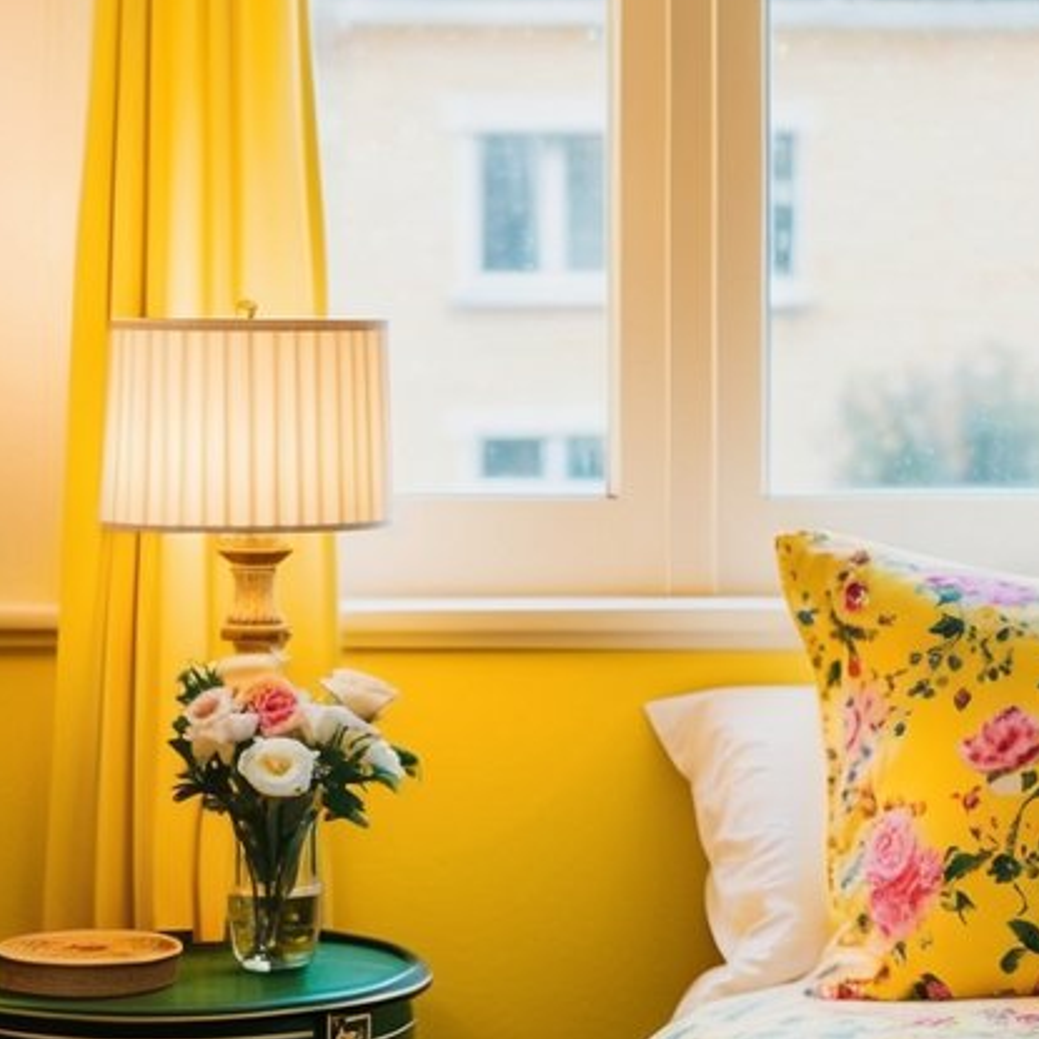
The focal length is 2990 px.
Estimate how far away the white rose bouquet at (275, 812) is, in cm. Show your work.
Edges: (262, 659), (262, 974)
Actual size ≈ 28.3 cm
Size in pixels = 974 - 659 = 315 px
Depth = focal length × actual size / size in pixels = 2990 × 28.3 / 315 = 268.6 cm
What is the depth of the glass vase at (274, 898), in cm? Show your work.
Edges: (277, 804), (276, 973)
Actual size ≈ 15.4 cm
Size in pixels = √((277 - 276)² + (973 - 804)²) = 169 px
Depth = focal length × actual size / size in pixels = 2990 × 15.4 / 169 = 272.5 cm
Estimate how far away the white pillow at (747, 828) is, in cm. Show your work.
Edges: (730, 686), (767, 990)
Actual size ≈ 29.4 cm
Size in pixels = √((767 - 730)² + (990 - 686)²) = 306 px
Depth = focal length × actual size / size in pixels = 2990 × 29.4 / 306 = 287.3 cm
